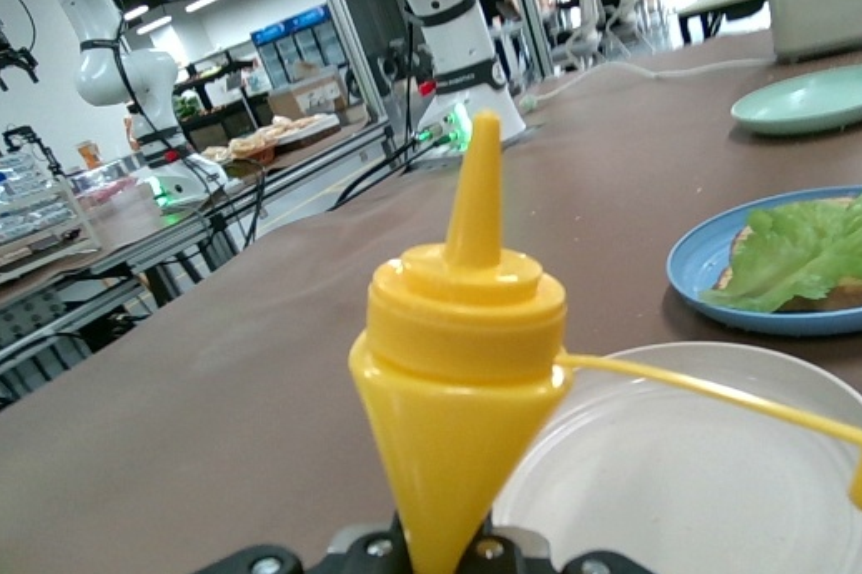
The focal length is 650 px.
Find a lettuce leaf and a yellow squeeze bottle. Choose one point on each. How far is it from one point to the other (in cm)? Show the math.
Lettuce leaf: pixel (804, 247), depth ≈ 40.9 cm
Yellow squeeze bottle: pixel (456, 373), depth ≈ 11.4 cm
Gap across the image ≈ 20.6 cm
Depth gap = 40.9 − 11.4 = 29.5 cm
Straight-line distance = √(gap across the image² + depth gap²) = √(20.6² + 29.5²) = 36.0 cm
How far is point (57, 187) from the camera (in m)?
1.419
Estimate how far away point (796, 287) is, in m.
0.387
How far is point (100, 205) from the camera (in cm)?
215.4
